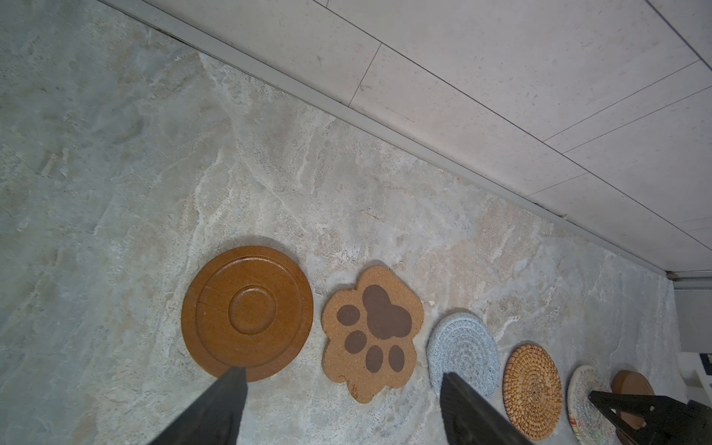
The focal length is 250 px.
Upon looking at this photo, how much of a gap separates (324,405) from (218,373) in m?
0.10

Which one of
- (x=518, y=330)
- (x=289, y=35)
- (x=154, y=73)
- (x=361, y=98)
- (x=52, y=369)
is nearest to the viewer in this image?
(x=52, y=369)

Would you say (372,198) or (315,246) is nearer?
(315,246)

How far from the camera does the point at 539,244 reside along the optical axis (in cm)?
39.4

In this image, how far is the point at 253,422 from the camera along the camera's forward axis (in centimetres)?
21.5

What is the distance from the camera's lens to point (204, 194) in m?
0.23

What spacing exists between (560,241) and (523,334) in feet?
0.57

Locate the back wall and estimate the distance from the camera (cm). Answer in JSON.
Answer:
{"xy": [501, 97], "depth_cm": 27.9}

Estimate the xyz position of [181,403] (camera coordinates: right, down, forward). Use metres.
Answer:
(-0.133, 0.128, 0.200)

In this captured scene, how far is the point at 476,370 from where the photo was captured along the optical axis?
30.0cm

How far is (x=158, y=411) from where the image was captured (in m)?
0.19

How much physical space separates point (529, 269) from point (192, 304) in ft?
1.43

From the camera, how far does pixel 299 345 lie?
23.2 cm

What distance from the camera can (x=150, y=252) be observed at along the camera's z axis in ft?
0.69

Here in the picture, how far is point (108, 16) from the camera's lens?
23.1 centimetres

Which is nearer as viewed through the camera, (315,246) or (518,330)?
(315,246)

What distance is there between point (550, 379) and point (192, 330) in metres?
0.45

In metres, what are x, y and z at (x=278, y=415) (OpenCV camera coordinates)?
(-0.061, 0.153, 0.223)
